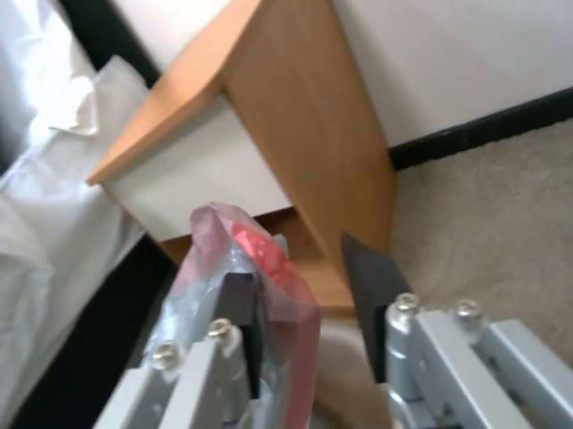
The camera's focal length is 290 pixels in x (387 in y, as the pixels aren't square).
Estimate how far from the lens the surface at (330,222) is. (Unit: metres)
0.446 m
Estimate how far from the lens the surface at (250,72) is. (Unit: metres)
0.337 m
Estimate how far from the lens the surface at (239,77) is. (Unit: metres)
0.323 m
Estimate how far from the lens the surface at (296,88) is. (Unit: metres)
0.408 m
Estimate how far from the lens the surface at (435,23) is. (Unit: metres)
0.501 m
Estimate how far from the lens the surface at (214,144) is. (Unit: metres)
0.367 m
